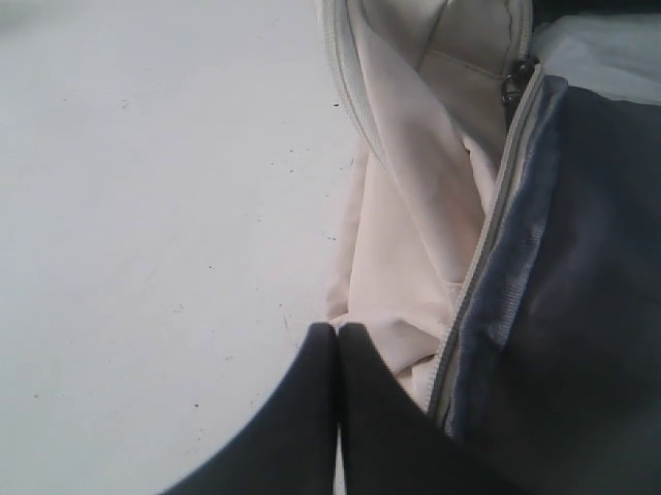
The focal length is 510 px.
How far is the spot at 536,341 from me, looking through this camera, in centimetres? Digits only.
14.4
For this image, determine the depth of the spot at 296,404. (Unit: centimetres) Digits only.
8.1
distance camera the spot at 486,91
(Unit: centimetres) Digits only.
21.5
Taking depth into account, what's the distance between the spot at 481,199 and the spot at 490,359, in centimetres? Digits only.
5.8
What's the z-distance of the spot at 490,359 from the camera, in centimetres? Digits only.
14.3
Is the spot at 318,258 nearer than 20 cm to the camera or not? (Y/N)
N
